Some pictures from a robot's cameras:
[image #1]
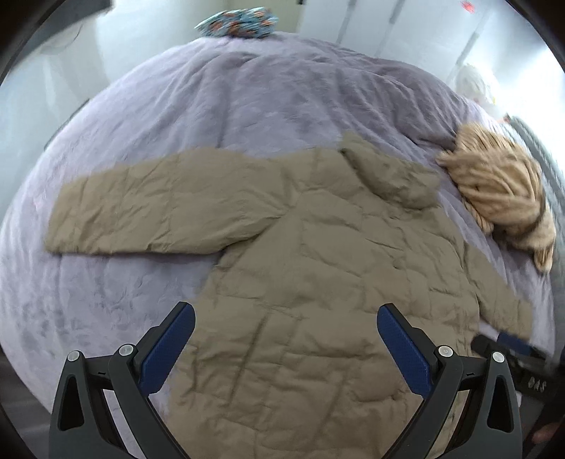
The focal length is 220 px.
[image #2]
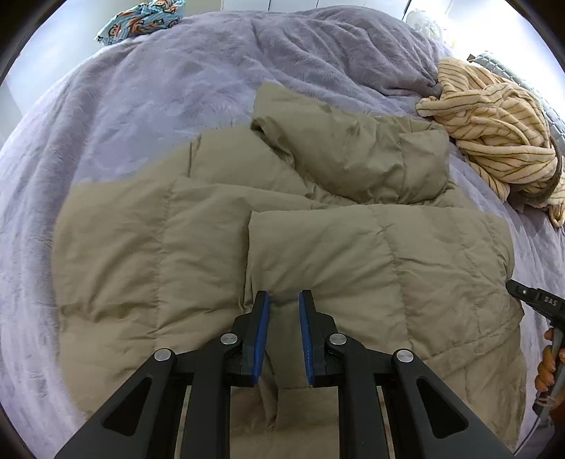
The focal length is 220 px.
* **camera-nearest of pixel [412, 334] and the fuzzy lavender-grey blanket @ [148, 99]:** pixel [412, 334]
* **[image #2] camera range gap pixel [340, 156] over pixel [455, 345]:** 56 millimetres
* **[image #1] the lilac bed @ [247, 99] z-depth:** 415 millimetres
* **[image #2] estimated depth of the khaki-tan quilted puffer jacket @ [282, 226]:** 125 millimetres
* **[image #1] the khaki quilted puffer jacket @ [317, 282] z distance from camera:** 247 millimetres
